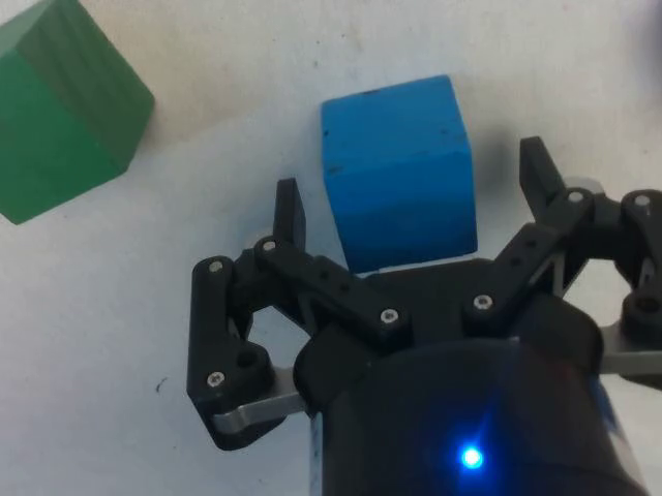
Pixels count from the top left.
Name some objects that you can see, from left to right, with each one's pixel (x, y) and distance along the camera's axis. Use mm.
green wooden block: [74, 114]; 192 mm
blue wooden block: [397, 159]; 207 mm

